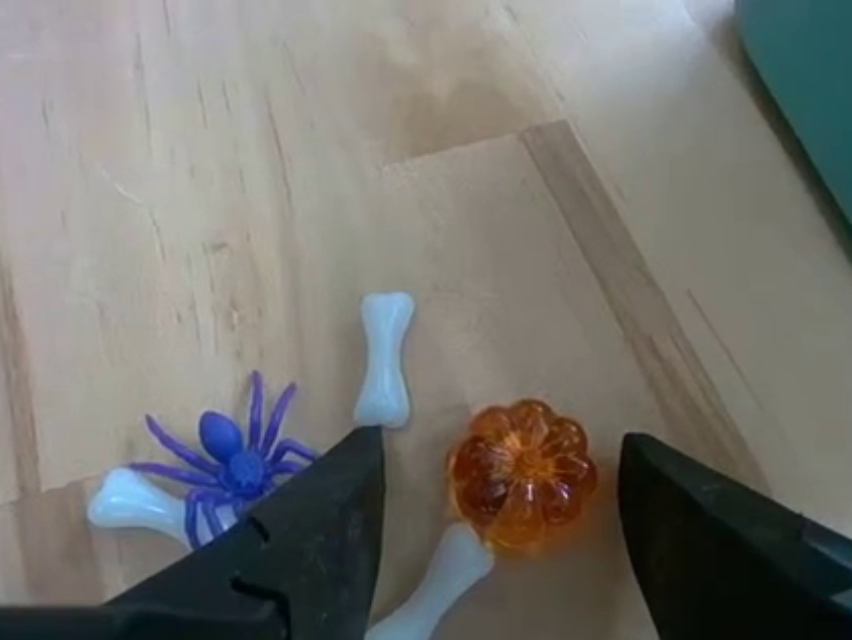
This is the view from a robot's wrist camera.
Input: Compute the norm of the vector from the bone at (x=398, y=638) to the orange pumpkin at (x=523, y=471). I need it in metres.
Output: 0.032 meters
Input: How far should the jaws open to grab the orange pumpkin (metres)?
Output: 0.024 meters
